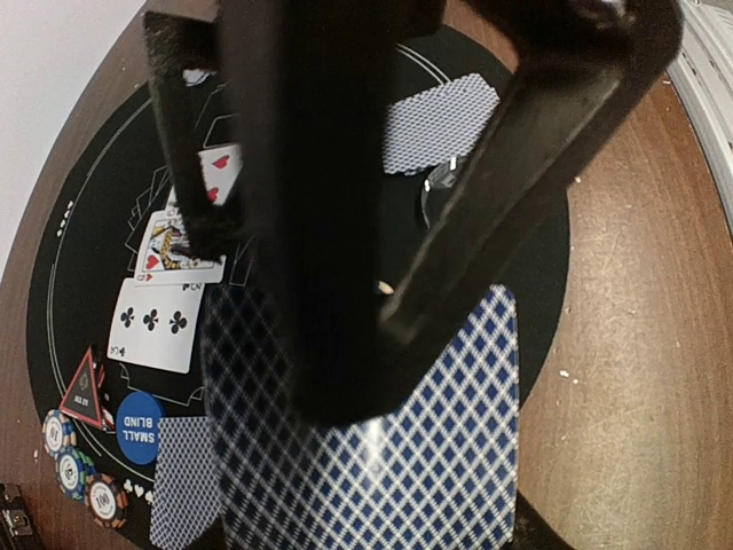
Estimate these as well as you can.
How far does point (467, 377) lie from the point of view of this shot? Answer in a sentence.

Point (467, 377) has a depth from the camera of 6.6 cm.

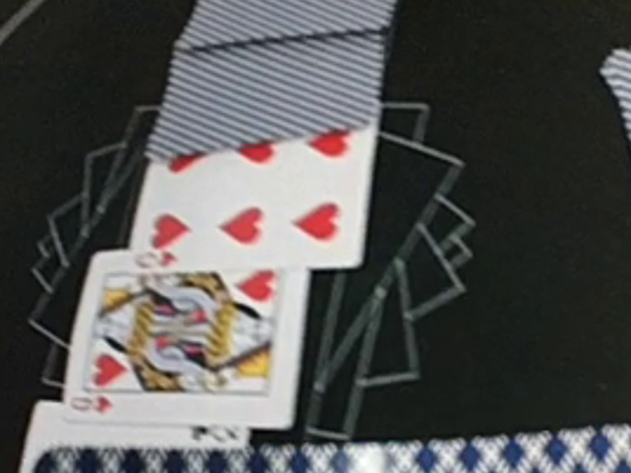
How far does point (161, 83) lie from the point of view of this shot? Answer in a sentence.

Point (161, 83) has a depth from the camera of 30.8 cm.

